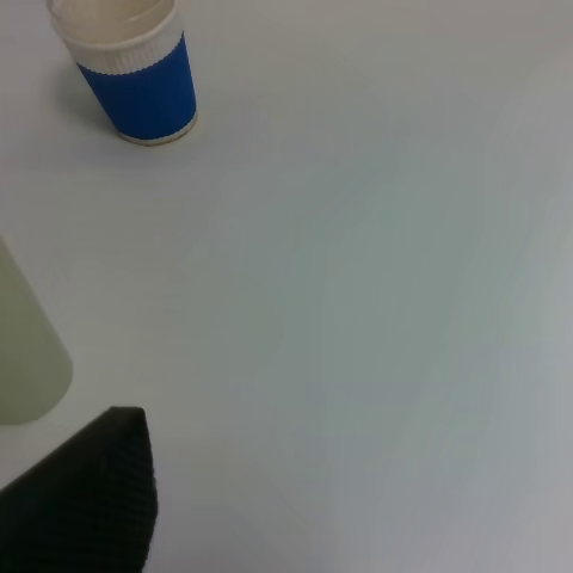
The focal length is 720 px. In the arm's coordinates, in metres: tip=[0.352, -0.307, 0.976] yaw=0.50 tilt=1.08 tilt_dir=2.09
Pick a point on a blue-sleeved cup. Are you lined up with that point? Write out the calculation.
Blue-sleeved cup: at (125, 44)
Spot straight below the gripper: below the image
Offset right in the image ~ -0.152 m
Offset up in the image ~ 0.317 m
Image right, in the arm's axes = (cos(yaw), sin(yaw)) = (cos(0.50), sin(0.50)) = (0.878, 0.479)
Image up, in the arm's axes = (-sin(yaw), cos(yaw)) = (-0.479, 0.878)
Move = offset right * image right + offset up * image up = -0.152 * (0.878, 0.479) + 0.317 * (-0.479, 0.878) = (-0.285, 0.206) m
Target = tip + move = (0.352, -0.307) + (-0.285, 0.206) = (0.067, -0.101) m
Length of the move = sqrt((-0.285)**2 + 0.206**2) = 0.352 m
Lined up (within 0.02 m)? 0.352 >= 0.02, so no
